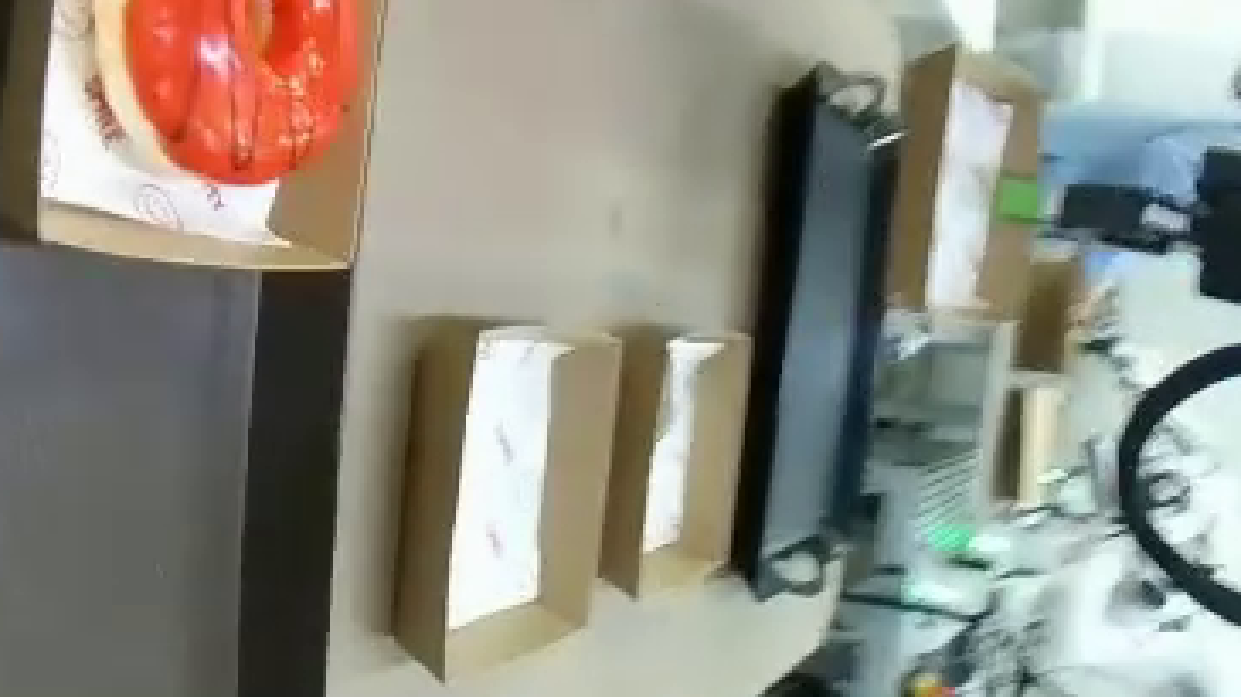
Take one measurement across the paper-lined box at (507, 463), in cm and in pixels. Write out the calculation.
Physical size: about 15.4 cm
Endpoints: (484, 669), (523, 328)
Size in pixels = sqrt((523 - 484)^2 + (669 - 328)^2) = 343 px
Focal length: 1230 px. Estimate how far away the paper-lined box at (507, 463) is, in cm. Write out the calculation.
Distance from the camera = focal length * physical size / size in pixels = 1230 * 15.4 / 343 = 55.2 cm
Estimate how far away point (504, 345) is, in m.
0.545
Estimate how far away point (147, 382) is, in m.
0.355
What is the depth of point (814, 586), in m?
1.010
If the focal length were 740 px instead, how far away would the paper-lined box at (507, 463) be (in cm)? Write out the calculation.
Distance from the camera = focal length * physical size / size in pixels = 740 * 15.4 / 343 = 33.2 cm
